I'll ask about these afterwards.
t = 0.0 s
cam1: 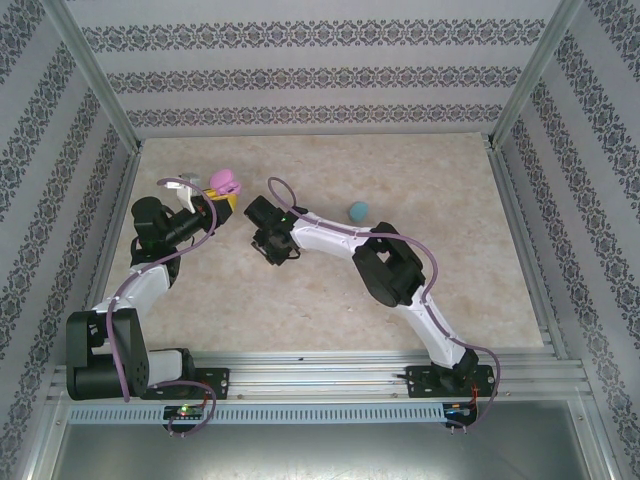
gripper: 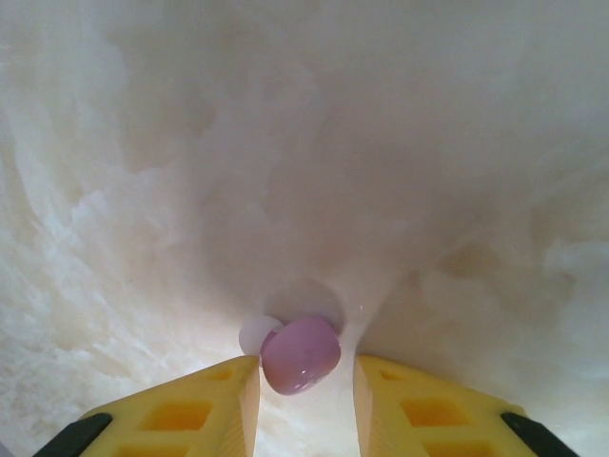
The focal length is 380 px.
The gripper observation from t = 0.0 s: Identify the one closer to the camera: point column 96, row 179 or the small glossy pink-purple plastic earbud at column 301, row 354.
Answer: The small glossy pink-purple plastic earbud at column 301, row 354
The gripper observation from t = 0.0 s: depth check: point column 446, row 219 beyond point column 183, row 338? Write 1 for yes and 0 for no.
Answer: 0
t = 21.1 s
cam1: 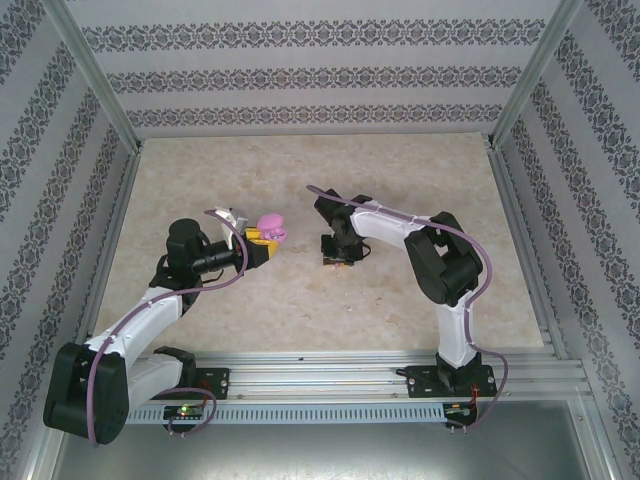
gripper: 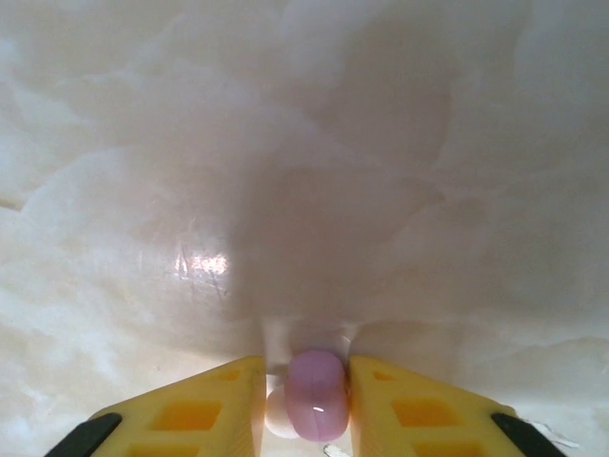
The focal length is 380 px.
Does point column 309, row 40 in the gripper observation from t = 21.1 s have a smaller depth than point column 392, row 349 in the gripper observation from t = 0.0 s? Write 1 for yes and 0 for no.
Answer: 1
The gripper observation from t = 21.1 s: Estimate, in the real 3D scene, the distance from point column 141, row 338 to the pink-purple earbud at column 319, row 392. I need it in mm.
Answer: 50 millimetres
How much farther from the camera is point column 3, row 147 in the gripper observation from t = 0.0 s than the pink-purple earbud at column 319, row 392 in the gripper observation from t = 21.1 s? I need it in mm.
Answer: 34 millimetres
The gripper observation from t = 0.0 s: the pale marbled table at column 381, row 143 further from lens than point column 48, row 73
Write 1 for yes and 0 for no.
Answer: 0
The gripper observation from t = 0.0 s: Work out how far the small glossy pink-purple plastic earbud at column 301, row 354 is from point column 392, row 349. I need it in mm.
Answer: 21 millimetres
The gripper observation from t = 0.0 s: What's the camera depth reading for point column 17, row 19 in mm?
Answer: 91 millimetres
